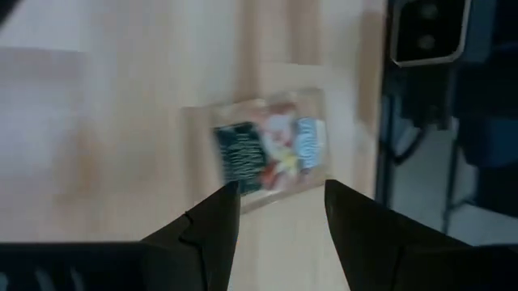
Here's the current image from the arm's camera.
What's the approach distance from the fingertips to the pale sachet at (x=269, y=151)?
5.8 centimetres
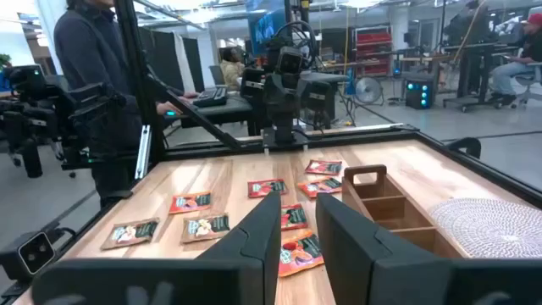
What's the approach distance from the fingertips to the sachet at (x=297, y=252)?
20.1 centimetres
